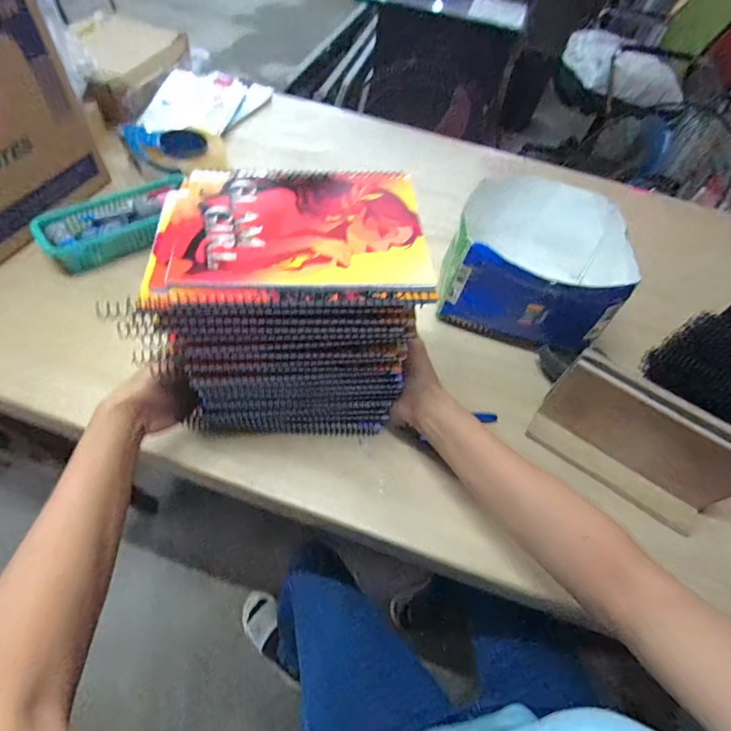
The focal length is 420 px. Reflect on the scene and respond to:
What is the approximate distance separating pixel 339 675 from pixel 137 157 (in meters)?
0.883

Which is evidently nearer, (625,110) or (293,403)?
(293,403)

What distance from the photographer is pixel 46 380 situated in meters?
0.524

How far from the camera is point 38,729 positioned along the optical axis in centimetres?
23.2

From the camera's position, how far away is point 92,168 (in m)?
0.695

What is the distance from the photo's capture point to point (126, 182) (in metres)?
0.792

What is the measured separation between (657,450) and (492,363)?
0.210 metres

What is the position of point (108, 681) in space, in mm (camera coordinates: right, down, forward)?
(-632, 778, 1038)

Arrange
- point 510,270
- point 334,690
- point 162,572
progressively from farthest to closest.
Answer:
point 162,572
point 334,690
point 510,270

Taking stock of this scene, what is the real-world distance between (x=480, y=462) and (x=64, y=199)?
73.4cm

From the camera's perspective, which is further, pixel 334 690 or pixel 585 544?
pixel 334 690

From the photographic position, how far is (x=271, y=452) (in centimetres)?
48.9

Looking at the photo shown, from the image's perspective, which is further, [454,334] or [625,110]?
[625,110]

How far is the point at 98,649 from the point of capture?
1065 millimetres

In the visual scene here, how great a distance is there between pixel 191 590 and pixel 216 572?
0.255ft

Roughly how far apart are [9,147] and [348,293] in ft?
1.915

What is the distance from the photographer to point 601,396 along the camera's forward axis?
463mm

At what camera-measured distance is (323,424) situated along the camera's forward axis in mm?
479

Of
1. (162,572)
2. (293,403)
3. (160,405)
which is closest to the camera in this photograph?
(160,405)

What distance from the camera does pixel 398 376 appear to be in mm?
418

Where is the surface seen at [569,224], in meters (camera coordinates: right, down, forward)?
(0.318, -0.220, 0.658)

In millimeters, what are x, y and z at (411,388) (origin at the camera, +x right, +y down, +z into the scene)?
(46, 24, 427)

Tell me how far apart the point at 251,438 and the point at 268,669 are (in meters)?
0.937
